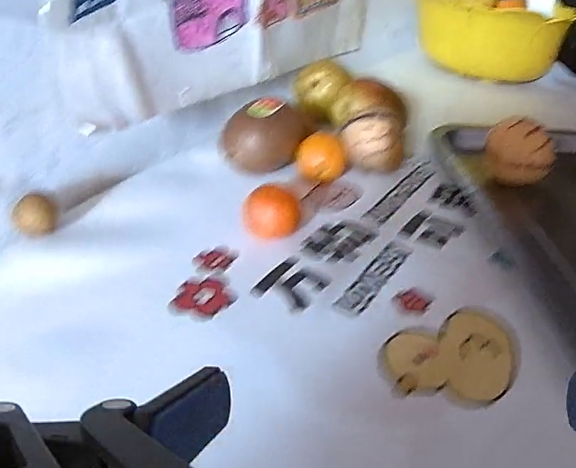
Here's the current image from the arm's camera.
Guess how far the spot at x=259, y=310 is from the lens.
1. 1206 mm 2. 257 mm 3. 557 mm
2. 257 mm
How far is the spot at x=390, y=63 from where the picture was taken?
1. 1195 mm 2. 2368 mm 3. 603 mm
3. 603 mm
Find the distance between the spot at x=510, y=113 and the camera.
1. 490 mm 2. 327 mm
1. 490 mm
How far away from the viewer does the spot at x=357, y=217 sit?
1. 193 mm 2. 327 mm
2. 327 mm
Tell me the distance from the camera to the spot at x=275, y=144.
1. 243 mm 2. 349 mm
2. 349 mm
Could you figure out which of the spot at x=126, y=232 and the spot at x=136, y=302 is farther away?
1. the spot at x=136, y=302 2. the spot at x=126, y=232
2. the spot at x=126, y=232
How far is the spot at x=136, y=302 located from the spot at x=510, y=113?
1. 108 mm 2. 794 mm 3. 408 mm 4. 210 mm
3. 408 mm
